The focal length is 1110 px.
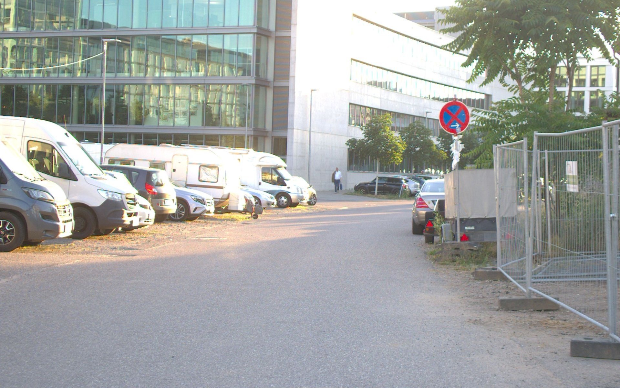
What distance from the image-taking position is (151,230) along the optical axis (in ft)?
91.8

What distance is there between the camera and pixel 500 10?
2013 cm

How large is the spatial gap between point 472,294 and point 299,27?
6395 centimetres

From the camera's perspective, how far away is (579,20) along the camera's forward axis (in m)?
19.9

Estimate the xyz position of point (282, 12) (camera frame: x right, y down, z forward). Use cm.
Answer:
(-178, -1232, 7741)

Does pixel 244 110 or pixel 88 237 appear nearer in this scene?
pixel 88 237

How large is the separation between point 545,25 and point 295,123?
57.5 meters

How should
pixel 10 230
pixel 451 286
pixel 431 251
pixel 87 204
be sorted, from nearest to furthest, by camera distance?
1. pixel 451 286
2. pixel 10 230
3. pixel 431 251
4. pixel 87 204

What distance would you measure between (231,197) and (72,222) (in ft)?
60.8

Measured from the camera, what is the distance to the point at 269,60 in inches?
3072

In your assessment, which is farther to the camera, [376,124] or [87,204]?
[376,124]

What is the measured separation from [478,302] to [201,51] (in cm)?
6570

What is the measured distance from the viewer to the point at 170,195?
31669 millimetres

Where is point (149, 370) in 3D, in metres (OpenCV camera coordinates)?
(-1.22, 1.37, 8.50)

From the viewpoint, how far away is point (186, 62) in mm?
78280

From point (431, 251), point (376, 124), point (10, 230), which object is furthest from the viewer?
point (376, 124)

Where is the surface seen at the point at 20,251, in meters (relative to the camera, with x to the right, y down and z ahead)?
(-5.18, 1.09, 19.93)

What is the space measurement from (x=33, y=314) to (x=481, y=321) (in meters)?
4.72

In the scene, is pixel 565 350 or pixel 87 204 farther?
pixel 87 204

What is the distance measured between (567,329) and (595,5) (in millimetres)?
10837

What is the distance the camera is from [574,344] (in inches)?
404

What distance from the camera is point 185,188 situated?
113 feet

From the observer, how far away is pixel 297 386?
802 cm
